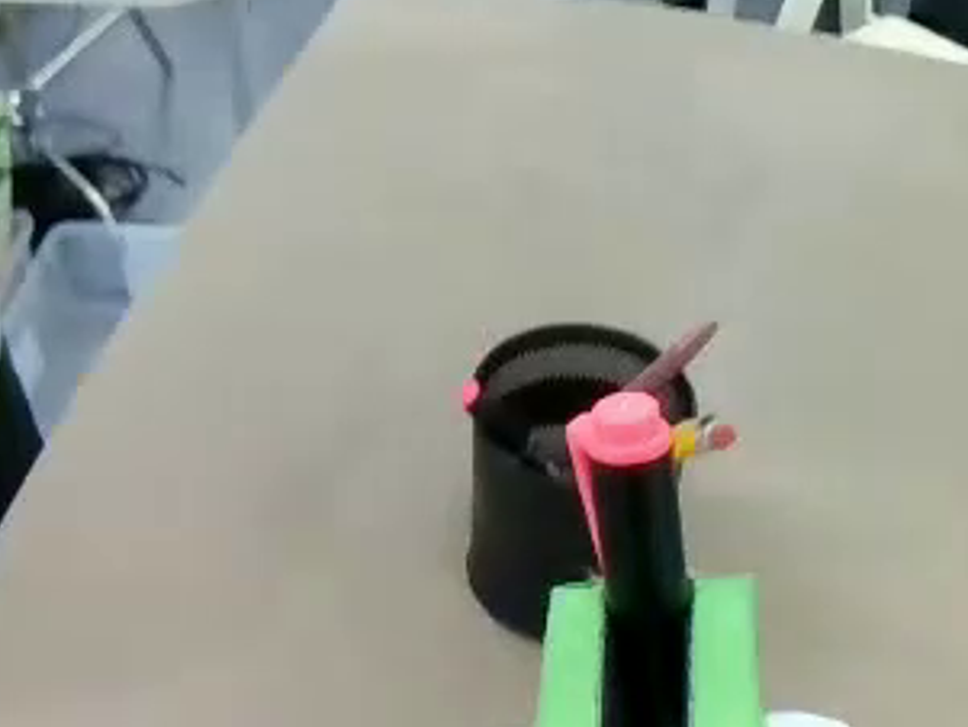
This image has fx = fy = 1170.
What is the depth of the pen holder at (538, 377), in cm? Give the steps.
Actual size ≈ 11.9 cm
Opposite edges: (489, 608), (575, 325)
Size in the image = √((575 − 489)² + (608 − 325)²) = 296 px
Distance = focal length × actual size ÷ size in the image = 1170 × 11.9 ÷ 296 = 47.0 cm
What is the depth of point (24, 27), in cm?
258.2
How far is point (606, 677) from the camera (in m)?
0.145
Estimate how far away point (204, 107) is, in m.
2.437
